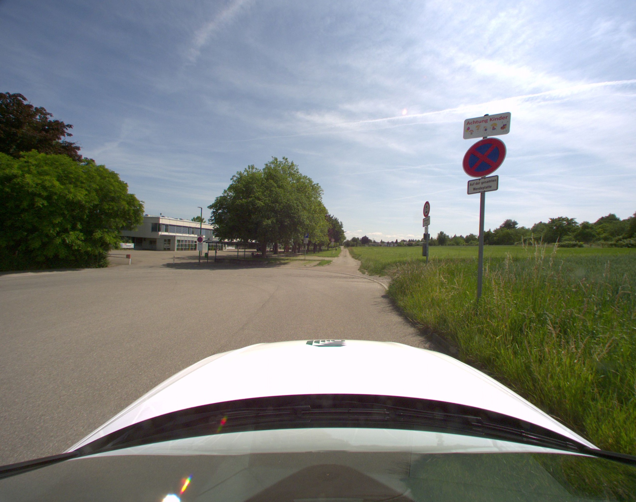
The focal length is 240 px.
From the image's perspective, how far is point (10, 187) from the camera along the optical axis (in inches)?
604

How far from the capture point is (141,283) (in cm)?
1212

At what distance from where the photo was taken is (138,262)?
86.6 feet

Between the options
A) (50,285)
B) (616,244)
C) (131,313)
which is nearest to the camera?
(131,313)

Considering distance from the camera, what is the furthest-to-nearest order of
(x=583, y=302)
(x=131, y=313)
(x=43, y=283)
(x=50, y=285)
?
(x=43, y=283), (x=50, y=285), (x=131, y=313), (x=583, y=302)

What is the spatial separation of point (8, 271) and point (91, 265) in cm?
434

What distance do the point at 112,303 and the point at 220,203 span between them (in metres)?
20.0

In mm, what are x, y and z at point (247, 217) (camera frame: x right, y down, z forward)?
(-9232, -3938, 29412)

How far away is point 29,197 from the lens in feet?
50.9

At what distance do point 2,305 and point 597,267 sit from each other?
15.5m

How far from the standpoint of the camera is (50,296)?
8694mm

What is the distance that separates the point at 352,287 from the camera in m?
9.92

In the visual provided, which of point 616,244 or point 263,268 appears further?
point 616,244

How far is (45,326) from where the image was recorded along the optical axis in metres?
5.03

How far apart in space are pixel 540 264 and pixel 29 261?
99.9 feet

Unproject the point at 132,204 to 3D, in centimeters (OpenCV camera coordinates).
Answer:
(-1839, -429, 2302)

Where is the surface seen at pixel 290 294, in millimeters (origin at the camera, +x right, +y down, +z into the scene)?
(-1162, 1597, 8621)

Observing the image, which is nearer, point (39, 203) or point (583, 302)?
point (583, 302)

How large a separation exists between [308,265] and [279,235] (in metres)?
5.05

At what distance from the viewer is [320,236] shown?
50.4 metres

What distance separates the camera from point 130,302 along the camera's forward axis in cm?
746

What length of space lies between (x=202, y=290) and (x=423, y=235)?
907 cm

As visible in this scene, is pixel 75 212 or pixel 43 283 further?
pixel 75 212
